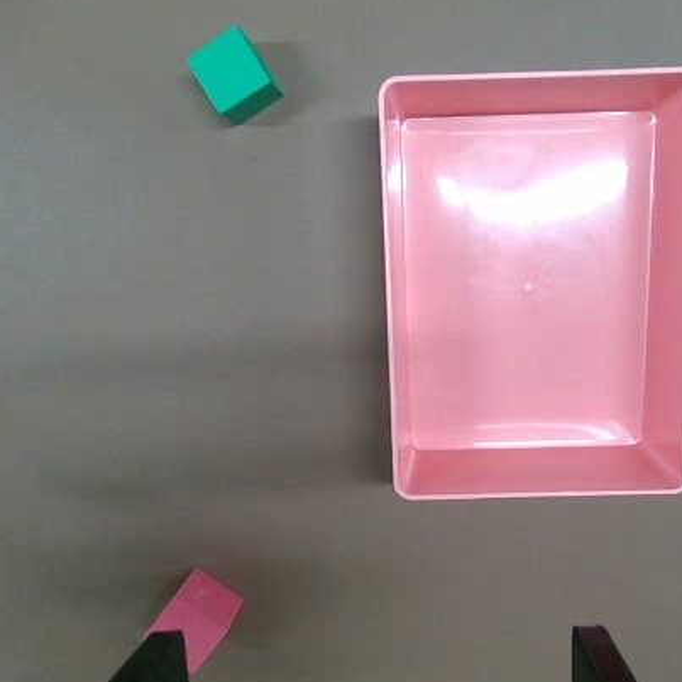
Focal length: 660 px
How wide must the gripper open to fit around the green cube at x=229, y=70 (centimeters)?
4.9 cm
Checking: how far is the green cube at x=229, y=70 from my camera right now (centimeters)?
50.7 cm
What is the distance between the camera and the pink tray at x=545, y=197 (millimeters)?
571 mm
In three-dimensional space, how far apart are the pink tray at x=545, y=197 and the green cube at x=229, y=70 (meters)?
0.278 m
